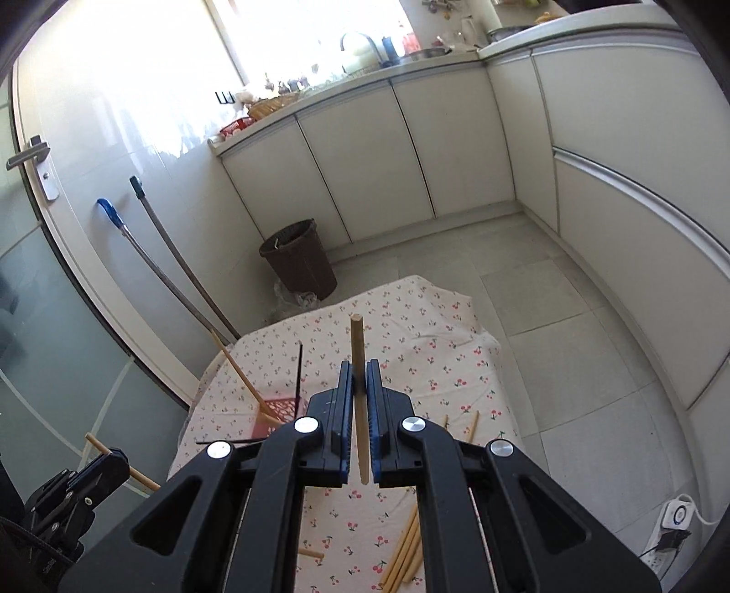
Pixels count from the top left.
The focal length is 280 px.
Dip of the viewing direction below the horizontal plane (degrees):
35
